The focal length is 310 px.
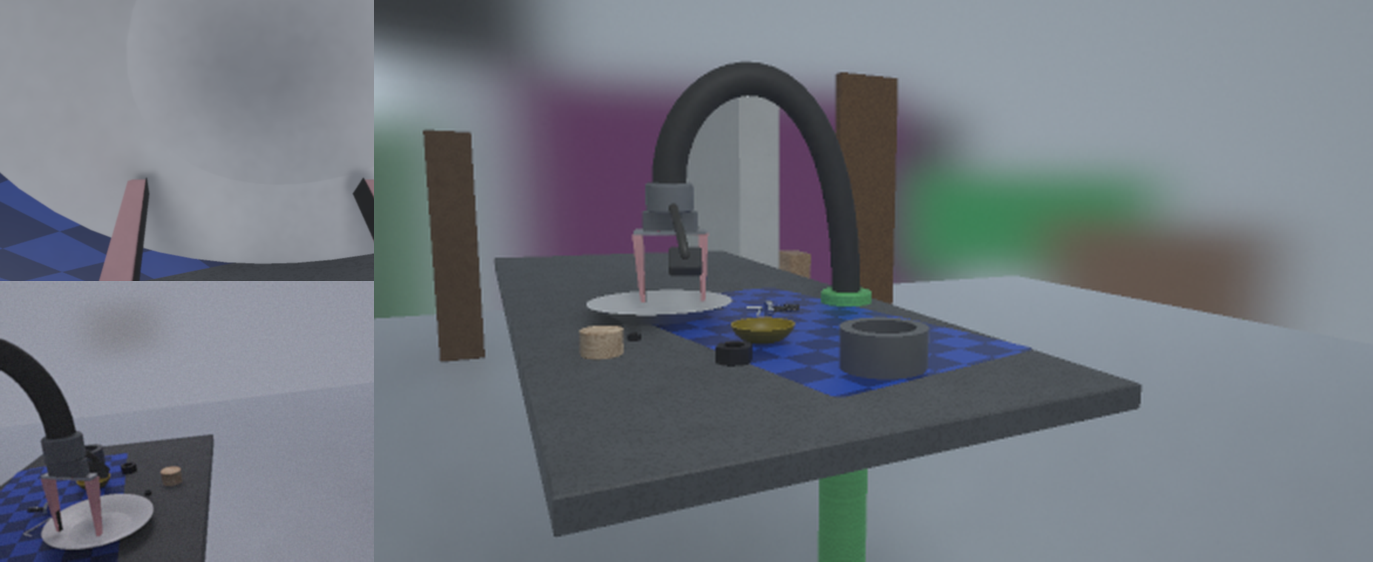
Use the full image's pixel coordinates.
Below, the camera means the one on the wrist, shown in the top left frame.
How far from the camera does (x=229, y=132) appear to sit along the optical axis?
11.7 cm

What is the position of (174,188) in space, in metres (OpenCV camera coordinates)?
(-0.005, 0.021, 0.138)

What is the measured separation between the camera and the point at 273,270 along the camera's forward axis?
0.799 ft

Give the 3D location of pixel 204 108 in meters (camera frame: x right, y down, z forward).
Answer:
(0.006, -0.012, 0.108)

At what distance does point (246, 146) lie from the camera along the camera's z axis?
124 millimetres

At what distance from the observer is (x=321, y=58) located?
9.2 cm

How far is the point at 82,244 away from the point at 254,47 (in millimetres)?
175

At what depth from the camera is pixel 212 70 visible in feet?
0.314

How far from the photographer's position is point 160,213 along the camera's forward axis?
14.3cm

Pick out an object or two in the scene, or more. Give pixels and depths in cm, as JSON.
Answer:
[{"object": "plate", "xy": [209, 91], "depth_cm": 10.2}]

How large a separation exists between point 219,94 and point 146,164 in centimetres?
4.4

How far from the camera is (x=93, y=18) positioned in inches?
3.17

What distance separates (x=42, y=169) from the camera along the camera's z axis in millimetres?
110

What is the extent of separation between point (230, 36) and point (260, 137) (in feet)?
0.151

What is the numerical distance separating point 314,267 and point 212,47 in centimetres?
21.4

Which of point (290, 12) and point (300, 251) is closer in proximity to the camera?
point (290, 12)
